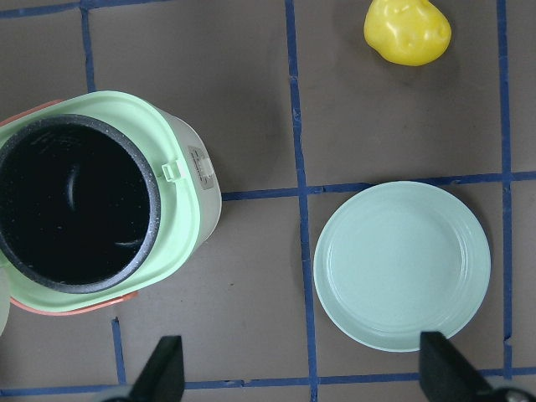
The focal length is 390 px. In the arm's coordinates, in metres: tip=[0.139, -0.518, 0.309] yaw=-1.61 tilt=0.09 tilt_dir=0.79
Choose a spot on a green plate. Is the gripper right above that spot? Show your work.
Green plate: pixel (403, 261)
Going straight down, the gripper lands at: (297, 239)
Gap right in the image ~ 0.126 m
Gap up in the image ~ -0.027 m
Image right, in the arm's axes = (cos(yaw), sin(yaw)) = (cos(-1.61), sin(-1.61)) = (-0.039, -0.999)
Image up, in the arm's axes = (-sin(yaw), cos(yaw)) = (0.999, -0.039)
Move = gap right * image right + gap up * image up = 0.126 * (-0.039, -0.999) + (-0.027) * (0.999, -0.039) = (-0.032, -0.125) m
Target = tip + move = (0.139, -0.518) + (-0.032, -0.125) = (0.107, -0.643) m
Distance to move = sqrt((-0.032)**2 + (-0.125)**2) = 0.129 m
Lined up (within 0.02 m)? 0.129 >= 0.02, so no
